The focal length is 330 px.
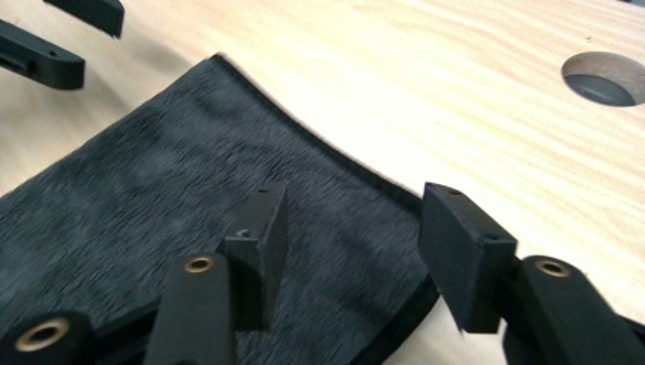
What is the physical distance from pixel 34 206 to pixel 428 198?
7.87 inches

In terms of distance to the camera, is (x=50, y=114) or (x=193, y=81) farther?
(x=50, y=114)

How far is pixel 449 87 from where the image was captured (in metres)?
0.21

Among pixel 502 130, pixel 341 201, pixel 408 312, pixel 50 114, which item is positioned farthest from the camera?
pixel 50 114

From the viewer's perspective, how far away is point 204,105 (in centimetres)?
20.2

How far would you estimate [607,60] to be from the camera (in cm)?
21.5

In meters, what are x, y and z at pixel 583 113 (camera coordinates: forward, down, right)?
(0.191, -0.040, 0.153)

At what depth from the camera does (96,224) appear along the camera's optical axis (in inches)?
6.73

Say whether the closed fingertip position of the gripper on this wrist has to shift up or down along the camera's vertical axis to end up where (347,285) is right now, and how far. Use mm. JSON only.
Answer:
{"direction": "down", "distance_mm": 39}

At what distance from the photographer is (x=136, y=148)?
0.19m

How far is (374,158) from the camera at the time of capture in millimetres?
189

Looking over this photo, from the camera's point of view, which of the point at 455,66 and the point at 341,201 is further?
the point at 455,66

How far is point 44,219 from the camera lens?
0.17 m

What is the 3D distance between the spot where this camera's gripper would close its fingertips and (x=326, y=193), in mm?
59

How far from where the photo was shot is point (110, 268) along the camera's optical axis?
0.523ft

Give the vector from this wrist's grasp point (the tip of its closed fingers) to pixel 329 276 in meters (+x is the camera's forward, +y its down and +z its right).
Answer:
(0.037, 0.036, -0.005)

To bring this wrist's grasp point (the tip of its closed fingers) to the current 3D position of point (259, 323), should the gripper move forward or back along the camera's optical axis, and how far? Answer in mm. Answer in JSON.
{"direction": "back", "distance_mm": 38}

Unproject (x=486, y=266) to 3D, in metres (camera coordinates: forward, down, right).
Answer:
(0.070, 0.018, 0.035)

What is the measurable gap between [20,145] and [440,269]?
28.1cm

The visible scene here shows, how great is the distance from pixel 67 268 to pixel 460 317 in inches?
7.00

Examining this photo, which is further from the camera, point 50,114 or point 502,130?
point 50,114

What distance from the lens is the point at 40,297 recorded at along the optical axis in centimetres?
15.4

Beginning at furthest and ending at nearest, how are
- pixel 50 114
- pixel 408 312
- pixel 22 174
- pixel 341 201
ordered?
pixel 50 114 > pixel 22 174 > pixel 341 201 > pixel 408 312

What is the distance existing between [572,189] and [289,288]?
149 millimetres

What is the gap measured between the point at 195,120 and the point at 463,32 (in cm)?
19.8

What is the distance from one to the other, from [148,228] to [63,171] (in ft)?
0.21

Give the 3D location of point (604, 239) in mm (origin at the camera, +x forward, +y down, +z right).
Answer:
(152, 27, 131)
